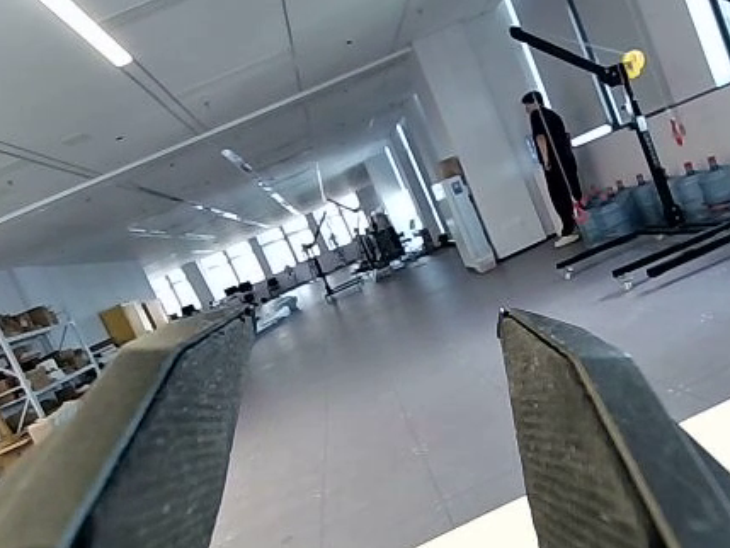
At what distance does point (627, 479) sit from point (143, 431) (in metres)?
0.054

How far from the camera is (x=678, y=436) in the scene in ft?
0.191

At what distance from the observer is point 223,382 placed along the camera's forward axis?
87 mm

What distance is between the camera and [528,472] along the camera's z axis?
0.086 meters

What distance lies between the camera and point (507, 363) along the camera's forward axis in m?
0.096

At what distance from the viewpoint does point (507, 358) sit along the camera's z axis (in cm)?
9.6

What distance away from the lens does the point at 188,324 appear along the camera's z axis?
0.275 ft

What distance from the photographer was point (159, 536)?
65 mm

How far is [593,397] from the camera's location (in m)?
0.064

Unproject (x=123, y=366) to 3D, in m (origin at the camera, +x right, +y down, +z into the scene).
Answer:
(-0.031, 0.012, 0.069)

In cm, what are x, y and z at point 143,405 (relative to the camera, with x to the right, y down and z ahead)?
(-2.6, 1.6, 6.3)

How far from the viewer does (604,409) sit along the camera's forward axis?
6.2cm

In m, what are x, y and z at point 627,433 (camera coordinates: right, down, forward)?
(0.030, 0.018, 0.058)
